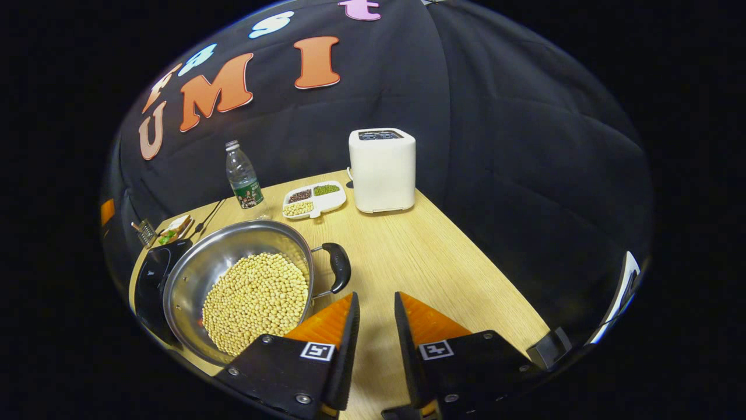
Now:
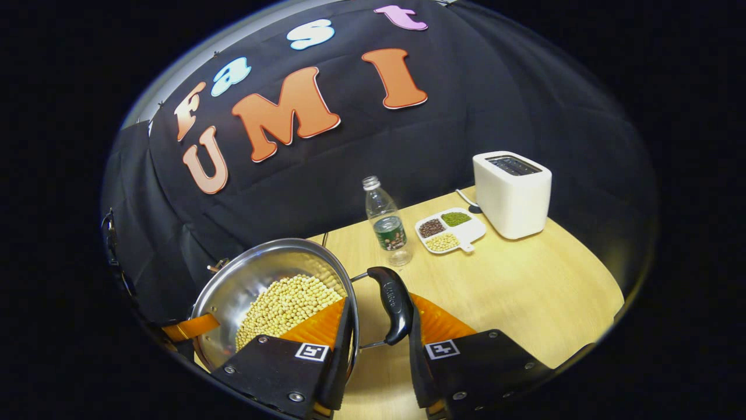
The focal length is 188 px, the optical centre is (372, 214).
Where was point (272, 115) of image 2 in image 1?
[204, 93]
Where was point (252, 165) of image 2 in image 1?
[179, 135]
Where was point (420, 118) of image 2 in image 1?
[326, 98]
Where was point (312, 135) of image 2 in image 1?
[227, 110]
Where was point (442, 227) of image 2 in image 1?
[308, 196]
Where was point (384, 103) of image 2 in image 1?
[295, 83]
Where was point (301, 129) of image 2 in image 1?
[220, 105]
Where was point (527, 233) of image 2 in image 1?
[384, 207]
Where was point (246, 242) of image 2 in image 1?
[167, 207]
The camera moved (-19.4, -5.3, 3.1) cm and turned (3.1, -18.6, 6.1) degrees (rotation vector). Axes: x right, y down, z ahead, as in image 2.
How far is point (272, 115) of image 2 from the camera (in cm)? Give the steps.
In image 1: (204, 93)
Lens distortion: too large to triangulate
Estimated depth ≈ 48.6 cm
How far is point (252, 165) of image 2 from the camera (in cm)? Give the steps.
In image 1: (179, 135)
Lens distortion: too large to triangulate
Estimated depth ≈ 55.9 cm
